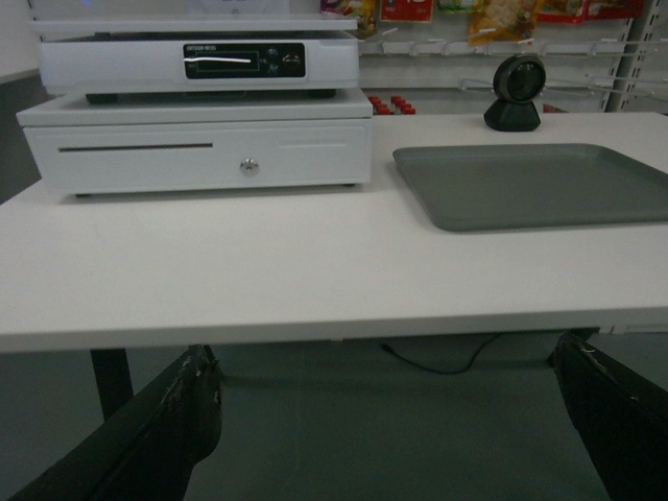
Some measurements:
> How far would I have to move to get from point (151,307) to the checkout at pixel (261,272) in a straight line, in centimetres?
Roughly 9.7 centimetres.
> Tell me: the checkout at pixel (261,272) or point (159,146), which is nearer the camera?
The checkout at pixel (261,272).
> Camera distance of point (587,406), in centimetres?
Roughly 8.9 centimetres.
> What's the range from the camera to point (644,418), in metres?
Roughly 0.075 metres.
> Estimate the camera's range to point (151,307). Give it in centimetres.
Roughly 34.7 centimetres.
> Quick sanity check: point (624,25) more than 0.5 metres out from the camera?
Yes.
